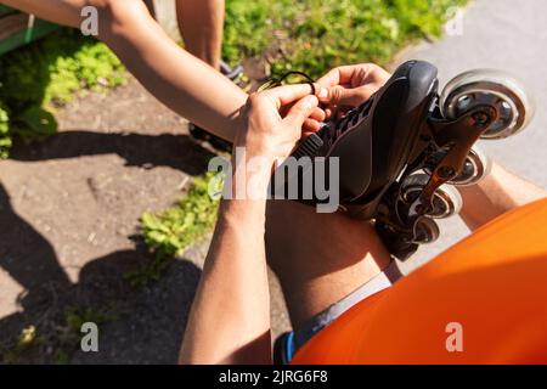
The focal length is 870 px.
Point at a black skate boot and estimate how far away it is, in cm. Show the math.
Position in the image: (409, 151)
Opposite edges: (275, 195), (523, 90)
Apparent size = √((523 - 275)² + (195 - 90)²) = 269 px
True size ≈ 29.0 cm
Depth = focal length × true size / apparent size = 870 × 29.0 / 269 = 93.8 cm
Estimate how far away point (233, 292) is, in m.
0.829
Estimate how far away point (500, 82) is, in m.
0.844
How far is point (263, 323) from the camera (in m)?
0.837
